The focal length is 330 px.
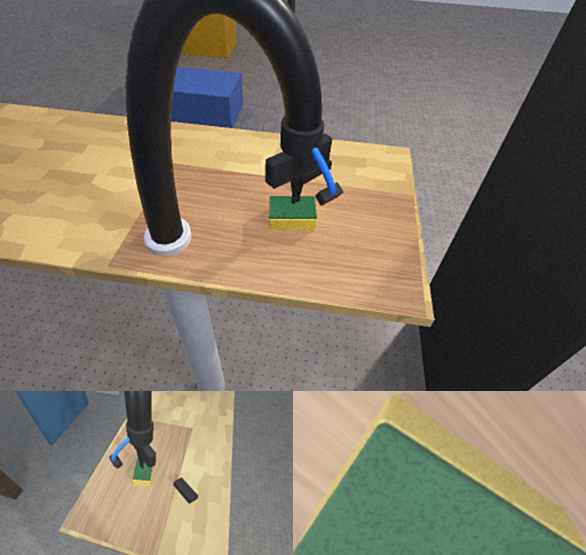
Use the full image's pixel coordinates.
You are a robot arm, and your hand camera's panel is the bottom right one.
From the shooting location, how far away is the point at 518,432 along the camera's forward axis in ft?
0.460

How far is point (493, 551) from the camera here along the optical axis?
0.384ft

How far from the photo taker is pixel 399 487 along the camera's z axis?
104 mm

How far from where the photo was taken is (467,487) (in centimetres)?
10.5

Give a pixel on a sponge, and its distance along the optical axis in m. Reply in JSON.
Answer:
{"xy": [443, 527], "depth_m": 0.112}

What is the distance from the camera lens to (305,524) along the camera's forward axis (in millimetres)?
159

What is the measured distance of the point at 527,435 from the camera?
0.141m
